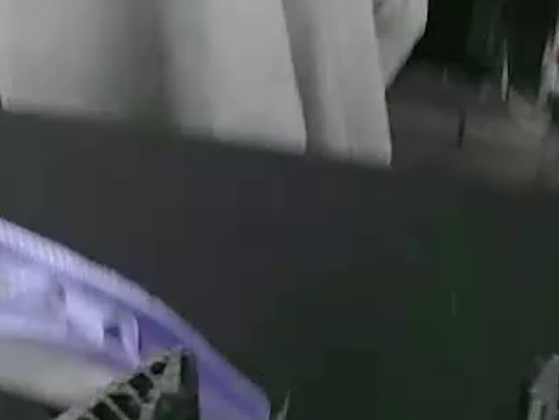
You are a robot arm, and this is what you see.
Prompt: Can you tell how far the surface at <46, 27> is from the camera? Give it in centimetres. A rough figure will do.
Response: 59 centimetres

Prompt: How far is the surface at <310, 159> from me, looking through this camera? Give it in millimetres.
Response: 471 millimetres

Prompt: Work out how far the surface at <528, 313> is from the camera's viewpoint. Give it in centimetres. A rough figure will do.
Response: 40 centimetres

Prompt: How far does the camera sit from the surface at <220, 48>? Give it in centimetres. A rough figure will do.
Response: 60 centimetres

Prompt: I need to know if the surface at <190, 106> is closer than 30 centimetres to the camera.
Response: no

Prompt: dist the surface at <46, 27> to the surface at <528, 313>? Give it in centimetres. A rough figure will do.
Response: 40 centimetres

